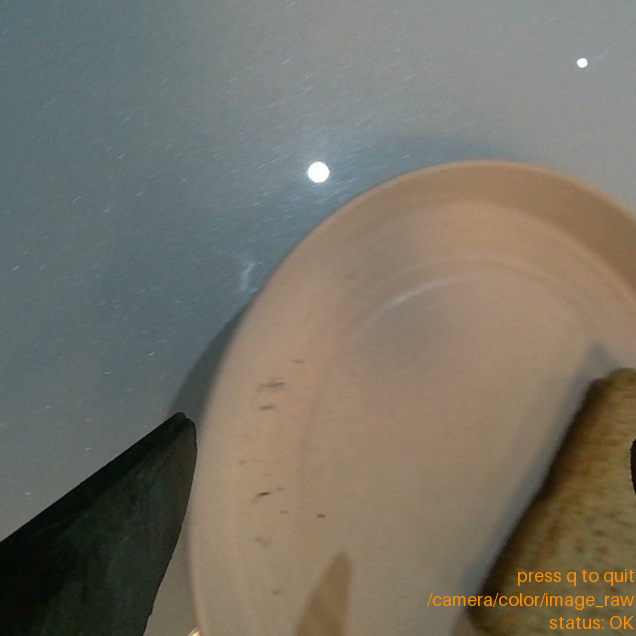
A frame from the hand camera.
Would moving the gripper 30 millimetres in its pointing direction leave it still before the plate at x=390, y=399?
yes
